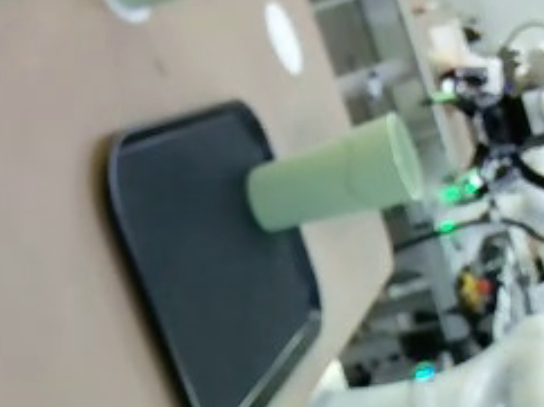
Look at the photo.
A gripper closing on the pale green cup located at (363, 172) needs an opening of about 6.9 centimetres.
In this image, the depth of the pale green cup located at (363, 172) is roughly 76.2 centimetres.
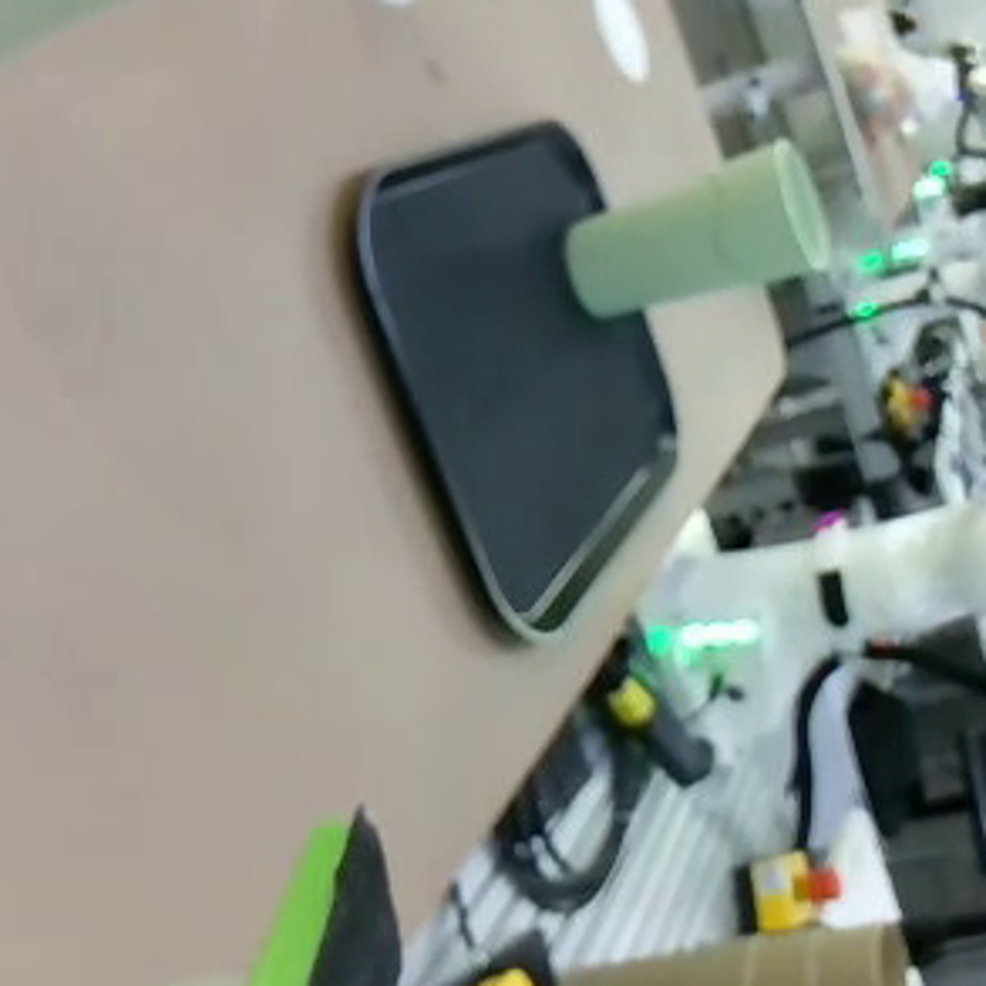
In this image, the depth of the pale green cup located at (745, 227) is roughly 75.9 centimetres.
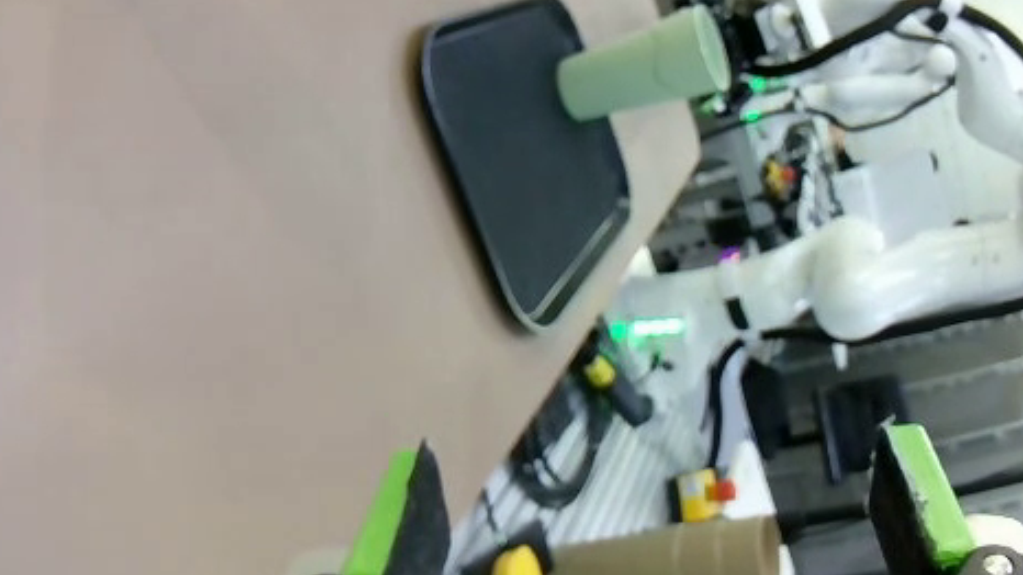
In this image, the depth of the pale green cup located at (675, 60) is roughly 76.0 centimetres.
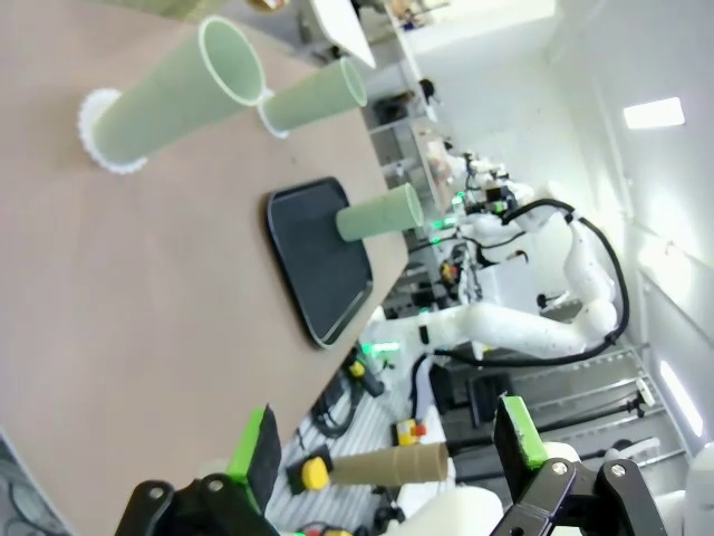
In this image, the depth of the cardboard tube located at (415, 463) is roughly 76.4 centimetres.
